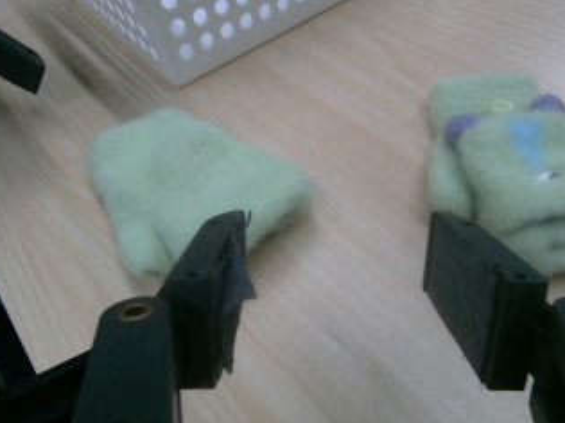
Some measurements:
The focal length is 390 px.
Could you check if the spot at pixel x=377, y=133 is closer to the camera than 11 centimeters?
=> no
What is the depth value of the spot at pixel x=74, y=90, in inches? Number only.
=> 10
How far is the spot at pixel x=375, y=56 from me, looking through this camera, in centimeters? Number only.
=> 25
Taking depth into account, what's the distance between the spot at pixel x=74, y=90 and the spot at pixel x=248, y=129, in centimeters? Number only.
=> 13
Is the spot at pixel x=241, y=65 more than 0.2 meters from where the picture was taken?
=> yes
